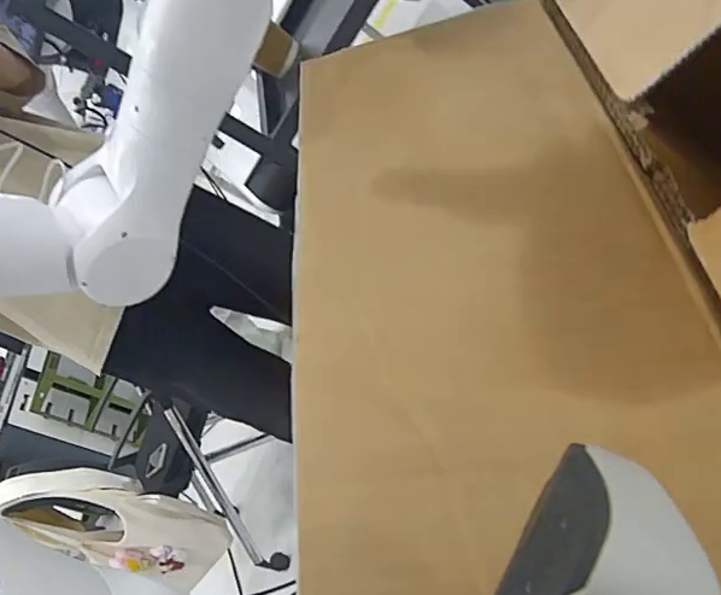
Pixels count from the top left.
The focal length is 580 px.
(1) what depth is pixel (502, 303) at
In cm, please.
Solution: It's roughly 21.8 centimeters from the lens.
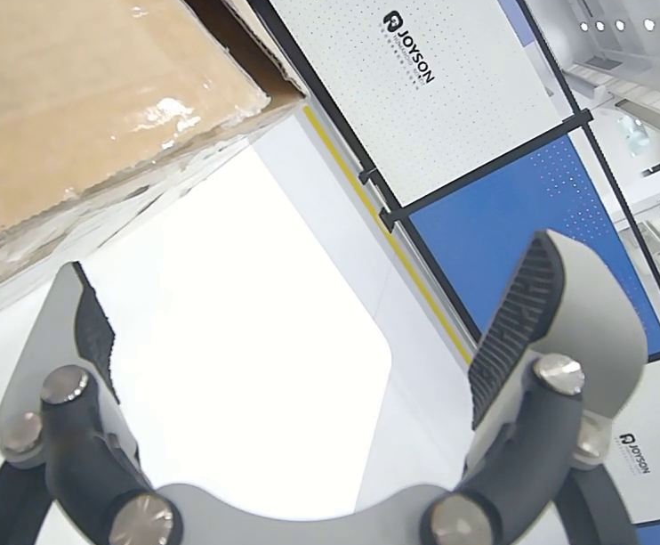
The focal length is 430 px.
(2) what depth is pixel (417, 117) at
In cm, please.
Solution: It's roughly 231.3 centimeters from the lens.
